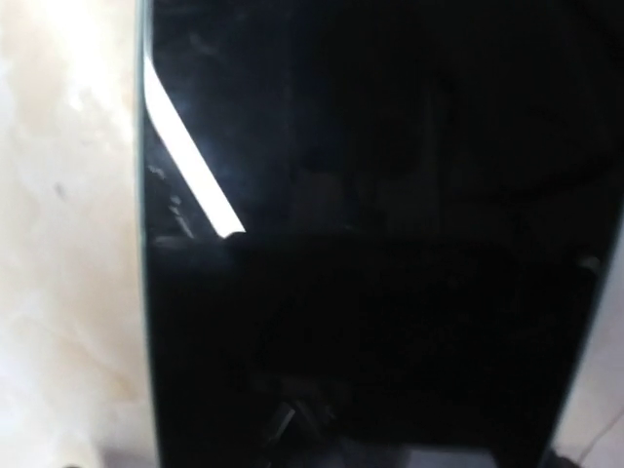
Input: Tell me the distance from the viewpoint to the spot at pixel (343, 381). Answer in centimetres.
Output: 8.0cm.
Input: What is the distance between the spot at pixel (379, 90) and the spot at pixel (45, 187), measured point to point? Answer in centimetres.
Output: 5.7cm.
Input: How far away from the viewer does the spot at pixel (319, 31) sit? Answer in centimetres.
Output: 6.3cm.
